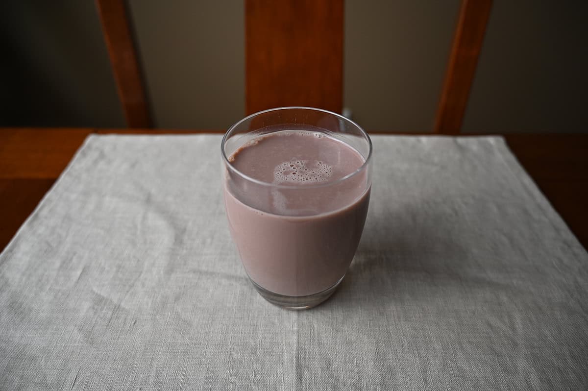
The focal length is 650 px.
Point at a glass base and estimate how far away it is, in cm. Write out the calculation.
Pixel: (296, 299)
Edges: (263, 297), (334, 291)
Size in the image = √((334 - 263)² + (297 - 291)²) = 71 px
Physical size ≈ 4.2 cm
Distance = focal length × physical size / size in the image = 650 × 4.2 / 71 = 38.5 cm
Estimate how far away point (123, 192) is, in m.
0.481
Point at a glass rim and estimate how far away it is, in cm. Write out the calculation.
Pixel: (291, 185)
Edges: (220, 149), (372, 152)
Size in the image = √((372 - 220)² + (152 - 149)²) = 152 px
Physical size ≈ 8.1 cm
Distance = focal length × physical size / size in the image = 650 × 8.1 / 152 = 34.6 cm
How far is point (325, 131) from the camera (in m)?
0.407
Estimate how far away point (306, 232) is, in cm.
35.1
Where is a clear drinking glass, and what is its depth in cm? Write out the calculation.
Pixel: (300, 207)
Edges: (295, 308), (299, 107)
Size in the image = √((299 - 295)² + (308 - 107)²) = 201 px
Physical size ≈ 11.5 cm
Distance = focal length × physical size / size in the image = 650 × 11.5 / 201 = 37.2 cm
